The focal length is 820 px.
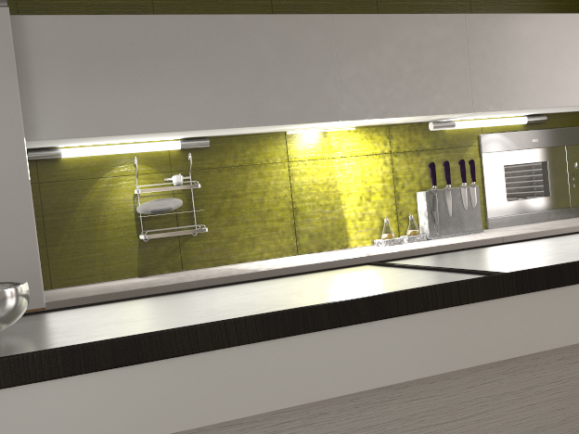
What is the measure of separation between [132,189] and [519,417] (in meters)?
1.86

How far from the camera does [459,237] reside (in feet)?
12.0

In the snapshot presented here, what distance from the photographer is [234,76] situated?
125 inches

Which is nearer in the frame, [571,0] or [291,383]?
[291,383]

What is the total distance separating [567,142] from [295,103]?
1685 millimetres

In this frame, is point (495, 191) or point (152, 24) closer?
point (152, 24)

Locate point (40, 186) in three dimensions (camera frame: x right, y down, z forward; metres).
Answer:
(-0.96, -0.12, 3.22)

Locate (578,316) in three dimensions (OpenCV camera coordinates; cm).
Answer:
(69, 24, 193)

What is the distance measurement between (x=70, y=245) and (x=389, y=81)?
1.45m

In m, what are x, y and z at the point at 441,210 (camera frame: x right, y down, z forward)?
(0.69, -0.03, 3.74)

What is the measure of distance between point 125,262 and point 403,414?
5.50 ft

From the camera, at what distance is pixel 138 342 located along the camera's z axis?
1524 millimetres

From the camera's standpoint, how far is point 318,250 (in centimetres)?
366

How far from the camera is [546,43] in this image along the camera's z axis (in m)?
3.75

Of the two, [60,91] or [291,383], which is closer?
[291,383]

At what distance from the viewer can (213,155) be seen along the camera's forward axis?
348 cm

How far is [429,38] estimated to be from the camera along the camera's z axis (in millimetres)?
3506

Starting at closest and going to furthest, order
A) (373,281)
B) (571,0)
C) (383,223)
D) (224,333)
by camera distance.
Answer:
(224,333) → (373,281) → (383,223) → (571,0)

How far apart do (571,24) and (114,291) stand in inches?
95.5

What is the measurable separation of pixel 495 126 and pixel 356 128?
77 cm

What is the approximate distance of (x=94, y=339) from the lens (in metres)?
1.55

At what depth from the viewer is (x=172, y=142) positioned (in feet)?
11.1

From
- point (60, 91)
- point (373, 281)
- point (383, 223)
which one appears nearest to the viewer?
point (373, 281)
